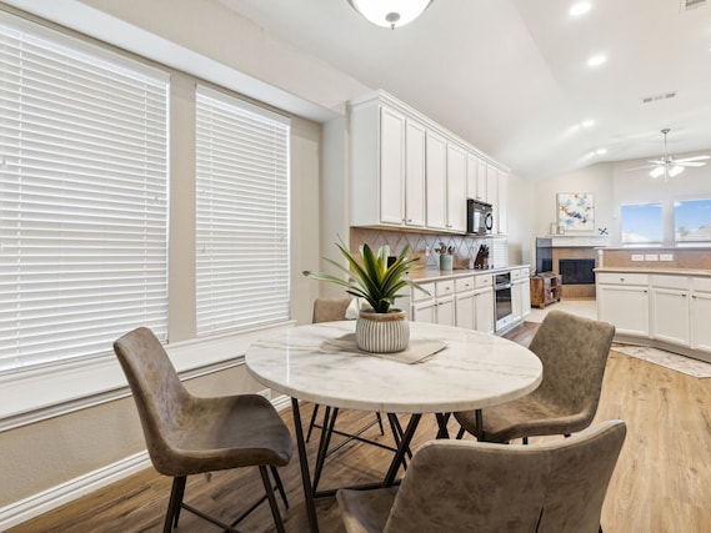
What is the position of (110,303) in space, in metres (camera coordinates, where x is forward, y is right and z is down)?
(2.11, -1.42, 0.22)

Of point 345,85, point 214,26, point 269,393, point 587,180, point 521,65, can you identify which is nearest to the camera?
point 214,26

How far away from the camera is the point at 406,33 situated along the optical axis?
2.94 meters

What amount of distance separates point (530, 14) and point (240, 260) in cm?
311

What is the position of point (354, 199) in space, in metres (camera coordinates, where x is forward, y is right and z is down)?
(3.36, -0.02, -0.60)

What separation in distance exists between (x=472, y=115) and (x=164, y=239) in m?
3.88

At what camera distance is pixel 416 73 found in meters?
3.49

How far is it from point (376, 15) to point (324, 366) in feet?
5.56

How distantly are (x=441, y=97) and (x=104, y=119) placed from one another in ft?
10.5

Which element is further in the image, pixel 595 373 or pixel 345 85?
pixel 345 85

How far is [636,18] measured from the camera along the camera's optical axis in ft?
11.0

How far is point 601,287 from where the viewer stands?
4.74 meters

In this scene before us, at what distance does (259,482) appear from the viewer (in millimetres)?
1854

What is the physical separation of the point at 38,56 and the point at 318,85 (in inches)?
70.8

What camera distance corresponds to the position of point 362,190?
10.9 ft

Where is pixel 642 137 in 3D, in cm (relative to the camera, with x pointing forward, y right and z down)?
(721, 529, -238)

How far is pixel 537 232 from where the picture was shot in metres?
9.57

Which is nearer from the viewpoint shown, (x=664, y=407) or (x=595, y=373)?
(x=595, y=373)

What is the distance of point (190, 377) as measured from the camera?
2150 millimetres

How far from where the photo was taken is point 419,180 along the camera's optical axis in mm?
3871

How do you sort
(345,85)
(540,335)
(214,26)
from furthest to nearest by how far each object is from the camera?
(345,85), (214,26), (540,335)

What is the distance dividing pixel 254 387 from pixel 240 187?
1.47 metres

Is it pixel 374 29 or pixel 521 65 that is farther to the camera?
pixel 521 65
